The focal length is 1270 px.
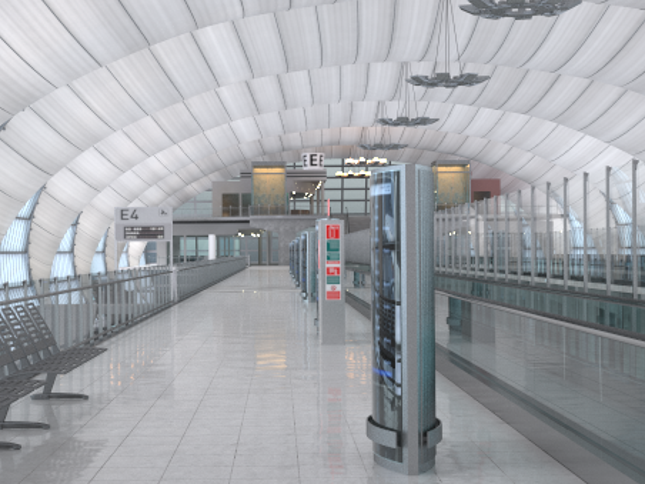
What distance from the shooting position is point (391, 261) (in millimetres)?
7792

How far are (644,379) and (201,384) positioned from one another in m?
7.08

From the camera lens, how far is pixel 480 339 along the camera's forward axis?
11.9 m

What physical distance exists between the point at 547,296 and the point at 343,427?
18.8 ft

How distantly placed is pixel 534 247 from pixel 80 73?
36824mm

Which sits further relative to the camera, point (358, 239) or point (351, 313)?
point (358, 239)

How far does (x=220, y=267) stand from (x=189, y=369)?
45.8m

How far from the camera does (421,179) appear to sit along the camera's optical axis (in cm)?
774

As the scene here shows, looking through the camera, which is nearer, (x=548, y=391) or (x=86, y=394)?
(x=548, y=391)

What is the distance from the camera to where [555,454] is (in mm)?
8196

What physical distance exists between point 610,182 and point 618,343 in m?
6.23

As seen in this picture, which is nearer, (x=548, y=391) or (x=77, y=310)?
(x=548, y=391)

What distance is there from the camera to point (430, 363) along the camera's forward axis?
7.86 meters

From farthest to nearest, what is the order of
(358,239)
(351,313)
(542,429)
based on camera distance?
(358,239) > (351,313) > (542,429)

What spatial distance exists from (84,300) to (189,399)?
704cm

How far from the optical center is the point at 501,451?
853cm

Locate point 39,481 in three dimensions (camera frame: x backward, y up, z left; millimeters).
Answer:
(-7513, -1429, 1689)

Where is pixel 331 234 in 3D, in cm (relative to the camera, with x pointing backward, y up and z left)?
(-1847, 10, -13)

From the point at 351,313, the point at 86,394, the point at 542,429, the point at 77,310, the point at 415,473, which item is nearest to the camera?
the point at 415,473

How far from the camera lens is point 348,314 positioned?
27028mm

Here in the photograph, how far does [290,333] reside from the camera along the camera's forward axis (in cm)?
2103

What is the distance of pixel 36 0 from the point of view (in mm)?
44607

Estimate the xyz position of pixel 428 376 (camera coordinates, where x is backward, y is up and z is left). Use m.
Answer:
(-7.83, -0.83, -0.66)
